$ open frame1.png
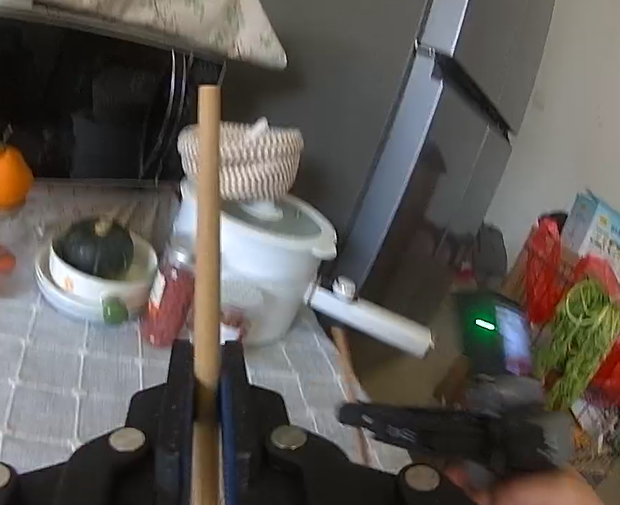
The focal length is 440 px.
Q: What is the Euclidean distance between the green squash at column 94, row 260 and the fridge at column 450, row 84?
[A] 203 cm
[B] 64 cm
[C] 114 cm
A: [B] 64 cm
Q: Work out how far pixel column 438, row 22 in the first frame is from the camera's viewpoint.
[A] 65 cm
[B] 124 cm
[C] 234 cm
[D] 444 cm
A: [A] 65 cm
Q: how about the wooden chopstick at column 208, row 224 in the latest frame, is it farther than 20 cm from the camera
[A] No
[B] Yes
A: [A] No
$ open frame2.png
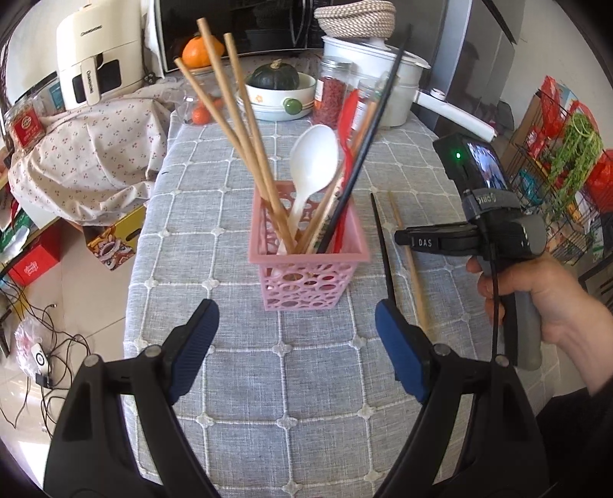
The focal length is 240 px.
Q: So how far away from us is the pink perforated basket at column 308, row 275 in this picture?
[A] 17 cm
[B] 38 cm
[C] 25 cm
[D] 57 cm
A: [A] 17 cm
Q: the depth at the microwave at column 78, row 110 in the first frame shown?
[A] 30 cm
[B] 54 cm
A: [B] 54 cm
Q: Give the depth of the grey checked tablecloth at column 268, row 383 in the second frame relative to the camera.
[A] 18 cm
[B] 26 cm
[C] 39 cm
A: [A] 18 cm
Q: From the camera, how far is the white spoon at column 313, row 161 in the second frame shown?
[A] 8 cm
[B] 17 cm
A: [B] 17 cm
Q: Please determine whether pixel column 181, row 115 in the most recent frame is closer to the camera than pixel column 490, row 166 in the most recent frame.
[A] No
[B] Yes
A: [A] No
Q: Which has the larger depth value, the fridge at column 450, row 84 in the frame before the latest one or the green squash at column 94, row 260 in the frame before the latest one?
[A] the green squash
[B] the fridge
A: [B] the fridge
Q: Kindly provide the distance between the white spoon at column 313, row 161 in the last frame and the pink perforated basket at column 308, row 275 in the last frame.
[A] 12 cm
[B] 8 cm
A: [B] 8 cm
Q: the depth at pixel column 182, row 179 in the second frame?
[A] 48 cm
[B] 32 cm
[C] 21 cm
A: [B] 32 cm
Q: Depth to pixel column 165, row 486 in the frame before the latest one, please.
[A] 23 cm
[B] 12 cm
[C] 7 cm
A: [C] 7 cm
